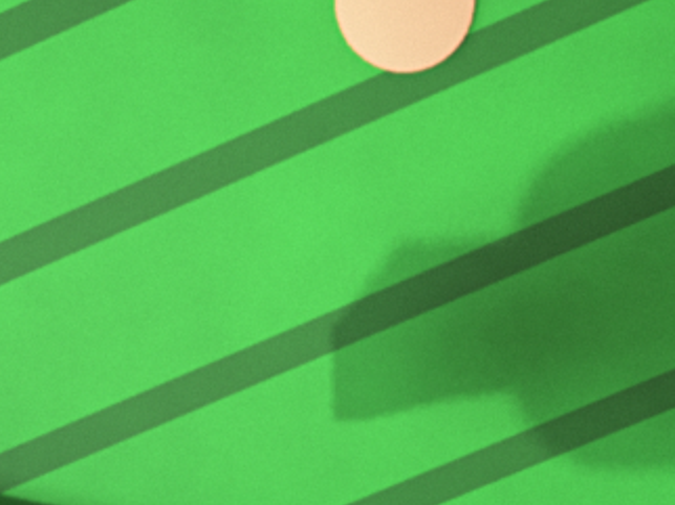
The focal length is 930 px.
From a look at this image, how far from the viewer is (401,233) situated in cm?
17.9

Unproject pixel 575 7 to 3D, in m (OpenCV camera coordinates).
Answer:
(0.044, -0.046, 0.172)

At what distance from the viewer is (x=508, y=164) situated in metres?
0.177

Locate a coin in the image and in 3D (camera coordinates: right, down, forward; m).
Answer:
[405, 1], at (0.013, -0.046, 0.171)

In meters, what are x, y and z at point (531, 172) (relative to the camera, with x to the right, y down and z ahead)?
(0.037, -0.015, 0.177)

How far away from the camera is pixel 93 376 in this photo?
7.28 inches

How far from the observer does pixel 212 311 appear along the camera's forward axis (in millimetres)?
182

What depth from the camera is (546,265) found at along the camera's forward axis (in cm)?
17.9

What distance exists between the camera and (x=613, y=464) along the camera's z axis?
0.603ft

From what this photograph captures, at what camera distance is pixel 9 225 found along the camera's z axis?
7.15 inches

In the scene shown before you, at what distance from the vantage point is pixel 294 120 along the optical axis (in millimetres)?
177
